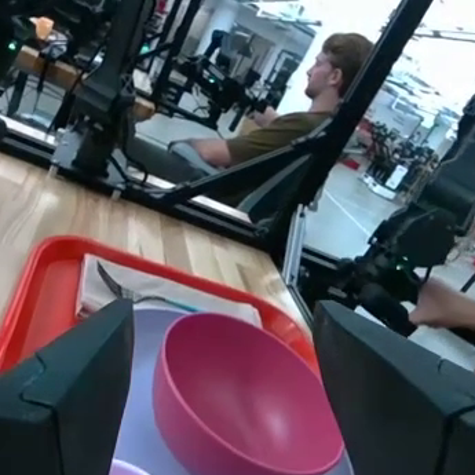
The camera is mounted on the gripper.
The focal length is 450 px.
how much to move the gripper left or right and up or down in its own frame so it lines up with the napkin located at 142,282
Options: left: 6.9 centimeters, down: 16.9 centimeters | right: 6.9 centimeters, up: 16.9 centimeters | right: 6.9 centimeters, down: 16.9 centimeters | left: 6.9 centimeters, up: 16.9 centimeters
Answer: left: 6.9 centimeters, down: 16.9 centimeters
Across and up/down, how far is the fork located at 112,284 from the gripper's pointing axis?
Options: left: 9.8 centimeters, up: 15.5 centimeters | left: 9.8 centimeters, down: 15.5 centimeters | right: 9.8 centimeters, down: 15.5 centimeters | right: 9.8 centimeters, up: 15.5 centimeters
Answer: left: 9.8 centimeters, down: 15.5 centimeters
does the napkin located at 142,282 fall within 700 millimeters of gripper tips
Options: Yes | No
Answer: Yes
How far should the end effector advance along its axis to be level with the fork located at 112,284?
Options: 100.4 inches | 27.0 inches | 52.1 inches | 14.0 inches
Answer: 14.0 inches
